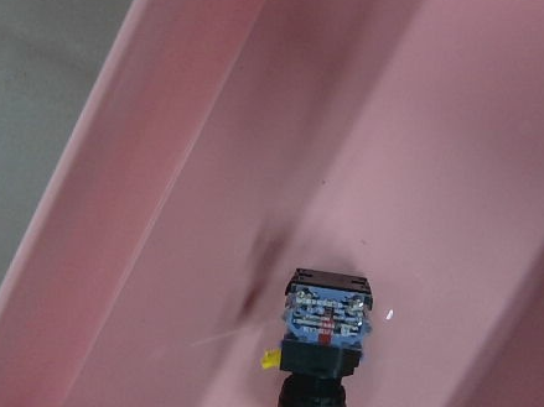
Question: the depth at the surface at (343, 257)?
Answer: The surface at (343, 257) sits about 25.6 cm away.

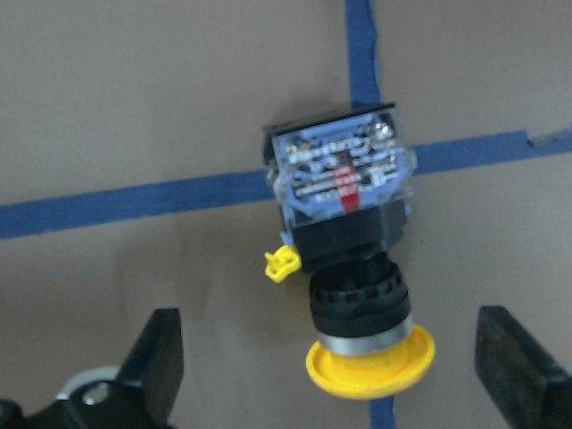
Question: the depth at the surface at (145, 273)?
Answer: The surface at (145, 273) sits about 15.4 cm away.

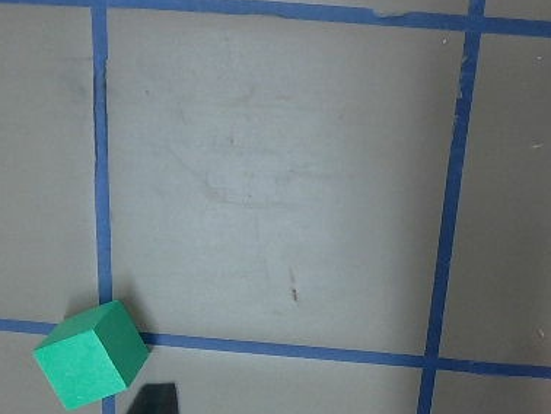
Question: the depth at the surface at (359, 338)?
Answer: The surface at (359, 338) sits about 49.5 cm away.

